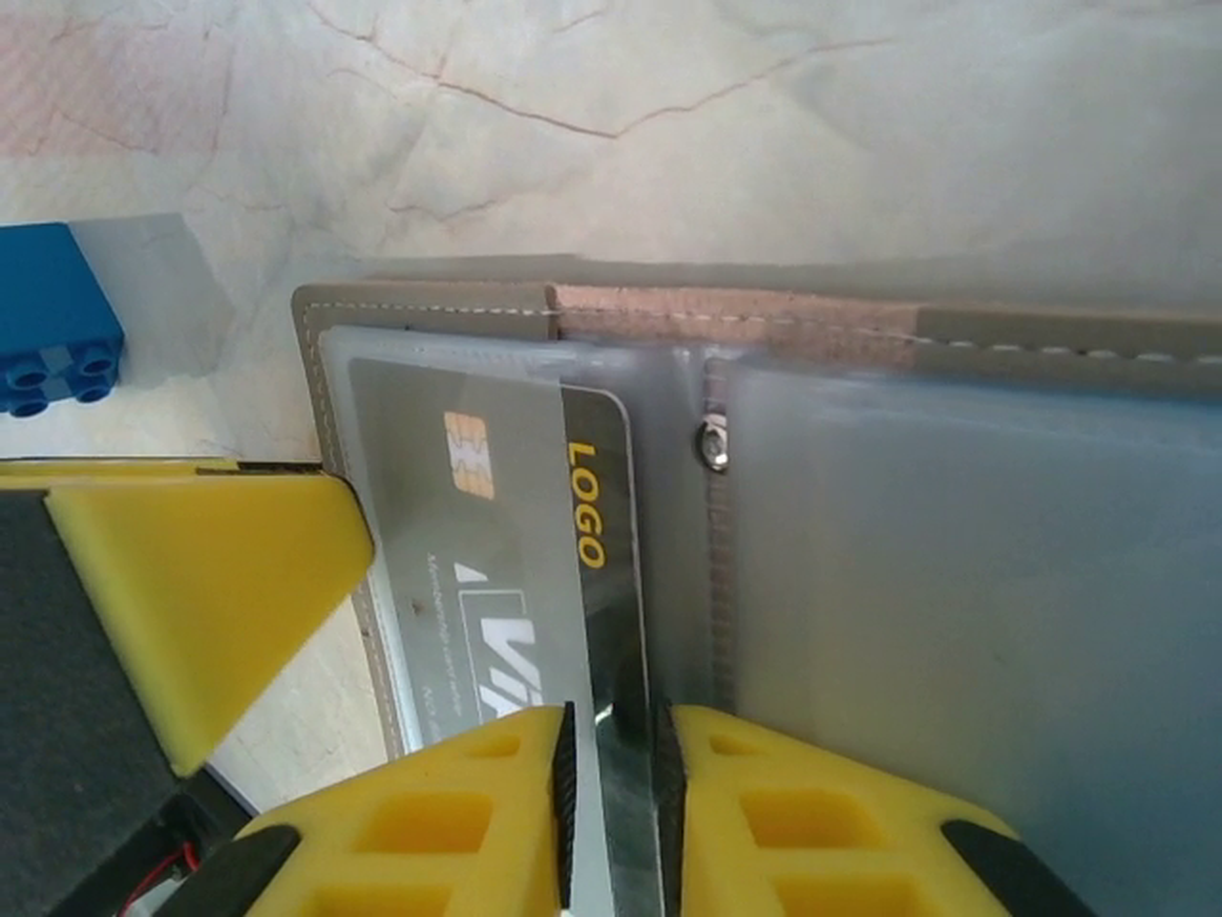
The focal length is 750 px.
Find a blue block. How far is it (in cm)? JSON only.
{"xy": [62, 333], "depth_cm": 19.9}
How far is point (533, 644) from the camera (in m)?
0.10
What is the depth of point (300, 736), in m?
0.22
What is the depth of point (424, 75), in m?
0.10
